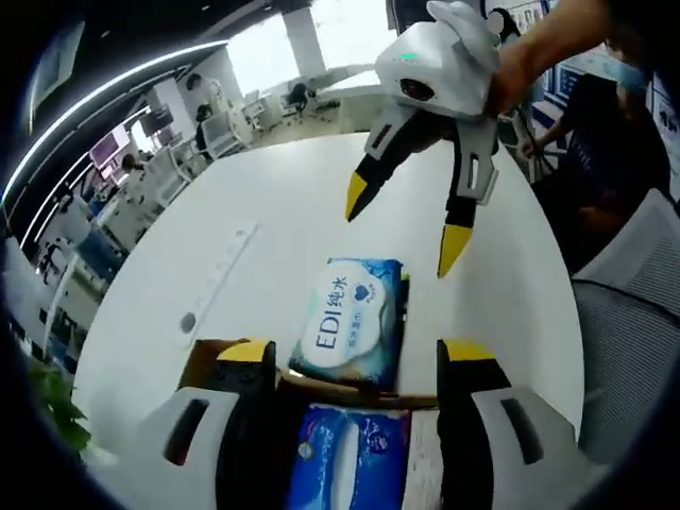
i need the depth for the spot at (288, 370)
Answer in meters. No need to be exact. The camera is 0.23 m from the spot at (288, 370).
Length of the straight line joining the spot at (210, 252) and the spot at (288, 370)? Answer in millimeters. Around 315 mm, point to point.
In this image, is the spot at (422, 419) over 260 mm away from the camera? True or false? False
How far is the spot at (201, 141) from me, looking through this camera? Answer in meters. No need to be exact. 2.12 m, roughly.
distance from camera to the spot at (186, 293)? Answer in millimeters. 345 mm.
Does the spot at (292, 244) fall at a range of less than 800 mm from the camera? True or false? True
